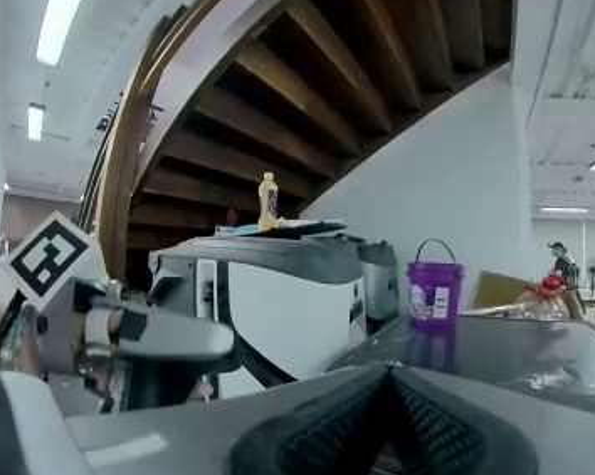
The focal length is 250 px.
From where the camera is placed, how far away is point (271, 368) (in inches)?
24.50

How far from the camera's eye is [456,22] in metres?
0.989

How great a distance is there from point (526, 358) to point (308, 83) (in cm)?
149.2

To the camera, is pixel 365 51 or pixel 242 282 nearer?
pixel 242 282

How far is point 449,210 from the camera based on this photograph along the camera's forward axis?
4.875 ft

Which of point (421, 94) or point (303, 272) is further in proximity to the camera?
point (421, 94)

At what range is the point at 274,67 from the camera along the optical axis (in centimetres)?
109.8

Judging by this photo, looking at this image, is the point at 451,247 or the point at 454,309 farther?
the point at 451,247

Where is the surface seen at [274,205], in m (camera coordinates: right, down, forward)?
(-0.081, -0.112, 0.929)

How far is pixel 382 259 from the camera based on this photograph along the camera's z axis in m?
1.320

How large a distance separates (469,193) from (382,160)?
27.15 inches

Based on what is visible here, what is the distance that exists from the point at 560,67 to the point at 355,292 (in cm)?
236.3

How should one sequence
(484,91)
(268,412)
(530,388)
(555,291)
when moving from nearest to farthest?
1. (268,412)
2. (530,388)
3. (555,291)
4. (484,91)

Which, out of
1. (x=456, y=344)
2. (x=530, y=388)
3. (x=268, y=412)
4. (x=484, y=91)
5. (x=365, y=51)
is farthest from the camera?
(x=484, y=91)

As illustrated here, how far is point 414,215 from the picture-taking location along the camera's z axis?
5.325 ft

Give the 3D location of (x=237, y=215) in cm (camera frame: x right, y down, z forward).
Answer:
(-40.2, -14.5, 178.8)

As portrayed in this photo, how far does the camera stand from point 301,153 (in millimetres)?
1646

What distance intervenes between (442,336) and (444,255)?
3.933 feet

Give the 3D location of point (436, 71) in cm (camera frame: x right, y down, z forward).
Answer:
(80.1, -109.7, 128.8)

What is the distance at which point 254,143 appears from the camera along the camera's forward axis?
146.6cm

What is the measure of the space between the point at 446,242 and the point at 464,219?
0.209 meters

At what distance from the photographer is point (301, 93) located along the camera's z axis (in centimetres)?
125.8

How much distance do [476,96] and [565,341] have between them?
5.824ft
